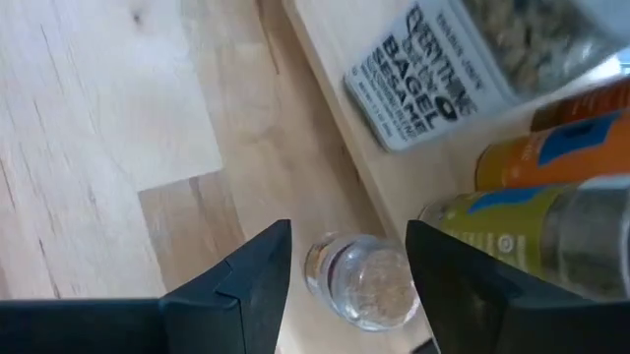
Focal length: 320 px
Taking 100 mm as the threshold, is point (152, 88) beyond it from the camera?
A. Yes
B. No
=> A.
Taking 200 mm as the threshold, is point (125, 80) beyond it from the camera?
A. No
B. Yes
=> A.
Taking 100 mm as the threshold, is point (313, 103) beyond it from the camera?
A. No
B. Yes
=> B.
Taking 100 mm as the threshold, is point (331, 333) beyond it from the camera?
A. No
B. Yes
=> B.
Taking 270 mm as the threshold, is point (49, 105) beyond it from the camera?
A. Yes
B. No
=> B.
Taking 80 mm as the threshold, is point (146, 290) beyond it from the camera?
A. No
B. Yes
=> B.
